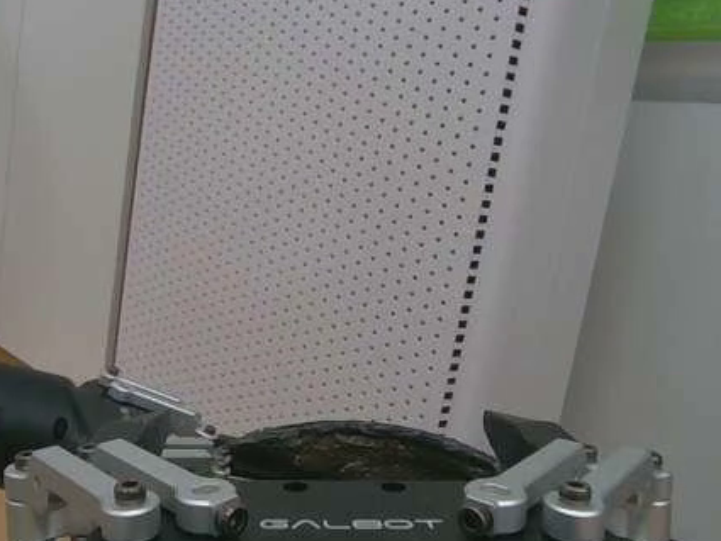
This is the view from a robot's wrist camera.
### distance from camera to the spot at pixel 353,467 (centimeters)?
32.0 centimeters

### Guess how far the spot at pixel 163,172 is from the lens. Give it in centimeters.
87.7 centimeters

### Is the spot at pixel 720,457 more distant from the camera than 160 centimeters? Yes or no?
no

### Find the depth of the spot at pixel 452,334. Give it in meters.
0.642 meters

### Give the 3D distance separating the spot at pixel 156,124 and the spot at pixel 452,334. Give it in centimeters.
50.8 centimeters

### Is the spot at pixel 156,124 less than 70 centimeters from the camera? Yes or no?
no

